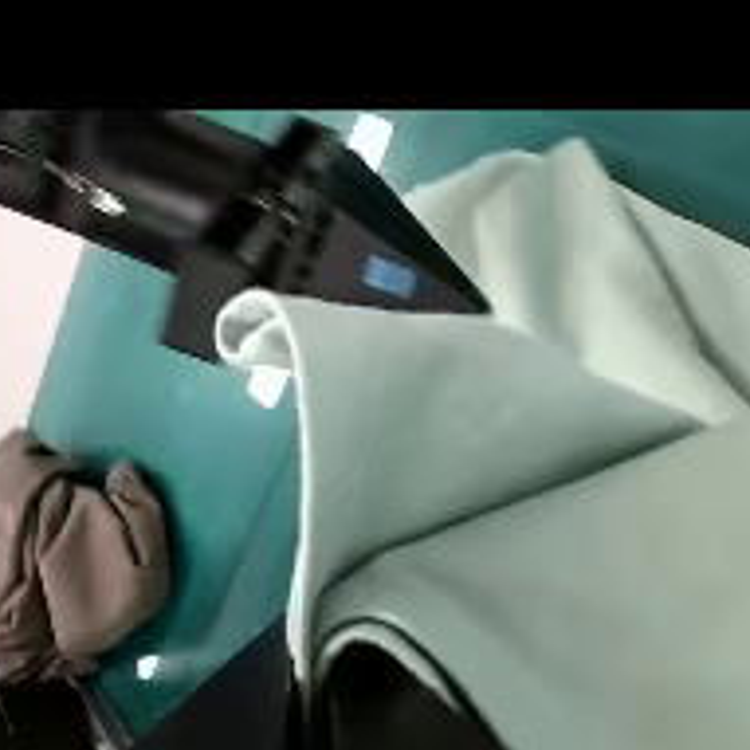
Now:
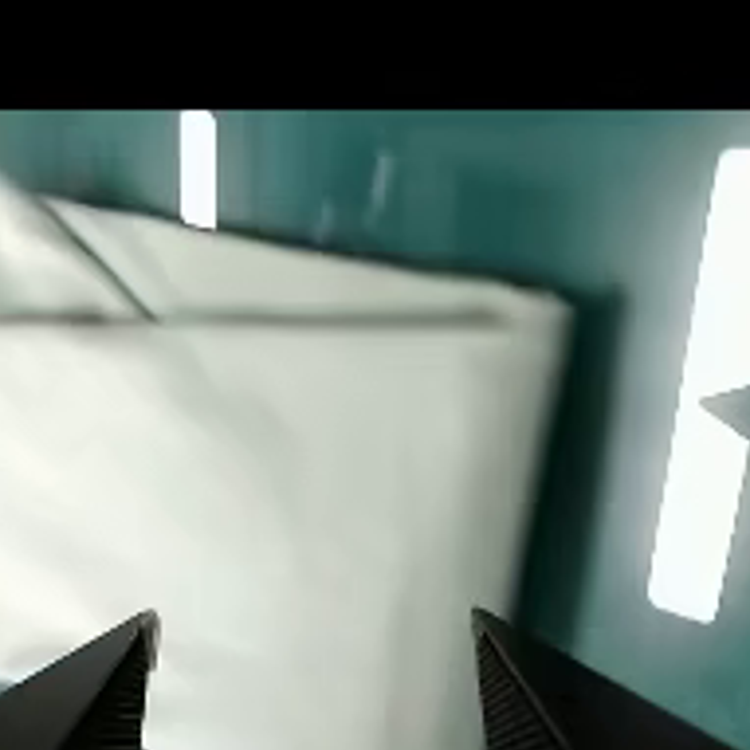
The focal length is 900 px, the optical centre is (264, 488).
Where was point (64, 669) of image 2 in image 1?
on the gripper
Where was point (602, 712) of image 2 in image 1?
on the gripper
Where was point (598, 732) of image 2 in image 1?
on the gripper
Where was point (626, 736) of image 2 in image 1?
on the gripper
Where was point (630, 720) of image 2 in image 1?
on the gripper
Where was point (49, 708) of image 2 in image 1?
on the gripper
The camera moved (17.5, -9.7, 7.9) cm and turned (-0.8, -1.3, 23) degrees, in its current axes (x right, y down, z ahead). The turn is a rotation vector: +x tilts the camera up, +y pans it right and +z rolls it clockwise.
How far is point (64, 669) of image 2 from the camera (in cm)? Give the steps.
In image 1: it moves with the camera, so can't triangulate
Depth by eye: about 13.9 cm
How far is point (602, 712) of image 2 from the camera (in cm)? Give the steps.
In image 1: it moves with the camera, so can't triangulate
Depth by eye: about 11.8 cm
